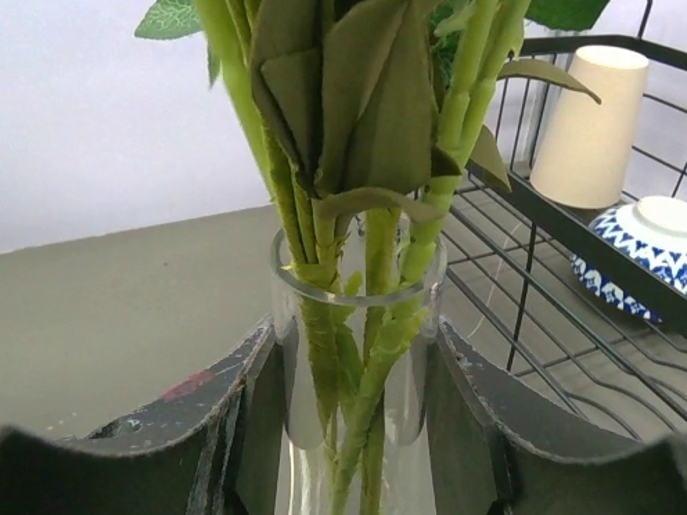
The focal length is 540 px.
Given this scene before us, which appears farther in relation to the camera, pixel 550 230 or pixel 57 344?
pixel 57 344

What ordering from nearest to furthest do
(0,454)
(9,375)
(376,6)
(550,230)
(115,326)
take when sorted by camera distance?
1. (0,454)
2. (376,6)
3. (550,230)
4. (9,375)
5. (115,326)

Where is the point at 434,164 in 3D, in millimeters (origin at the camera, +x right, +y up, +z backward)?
(13, 13, -78)

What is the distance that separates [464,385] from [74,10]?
0.468 meters

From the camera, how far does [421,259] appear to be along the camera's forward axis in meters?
0.097

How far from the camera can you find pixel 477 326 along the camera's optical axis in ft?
1.313

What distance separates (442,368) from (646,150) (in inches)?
20.45

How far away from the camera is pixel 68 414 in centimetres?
33.3

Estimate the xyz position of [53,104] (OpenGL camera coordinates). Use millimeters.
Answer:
(-244, 129, -467)

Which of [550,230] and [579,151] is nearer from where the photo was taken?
[550,230]

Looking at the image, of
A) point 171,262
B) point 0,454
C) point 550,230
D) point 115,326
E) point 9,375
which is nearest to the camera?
point 0,454

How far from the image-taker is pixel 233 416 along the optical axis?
83mm

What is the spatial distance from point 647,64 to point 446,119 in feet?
1.491

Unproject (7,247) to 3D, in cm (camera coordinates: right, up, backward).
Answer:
(-31.0, 1.0, -51.6)

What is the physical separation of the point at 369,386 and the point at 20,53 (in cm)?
45.7

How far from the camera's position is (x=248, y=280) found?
0.441 meters

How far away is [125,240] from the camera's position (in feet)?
1.599

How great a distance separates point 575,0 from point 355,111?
0.132 ft

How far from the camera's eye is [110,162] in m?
0.510

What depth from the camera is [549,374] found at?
35.1 cm

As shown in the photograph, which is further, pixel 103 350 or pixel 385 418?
pixel 103 350

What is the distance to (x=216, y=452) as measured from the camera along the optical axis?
6.8 centimetres

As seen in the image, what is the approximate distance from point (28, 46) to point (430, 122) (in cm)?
47.2
